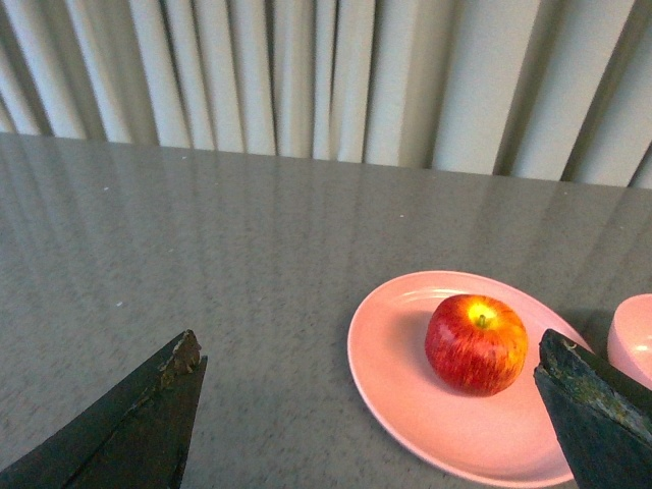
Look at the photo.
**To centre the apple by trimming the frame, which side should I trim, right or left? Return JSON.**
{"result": "left"}

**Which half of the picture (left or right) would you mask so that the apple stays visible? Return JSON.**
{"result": "left"}

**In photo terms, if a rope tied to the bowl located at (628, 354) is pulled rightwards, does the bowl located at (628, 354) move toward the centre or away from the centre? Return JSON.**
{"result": "away from the centre"}

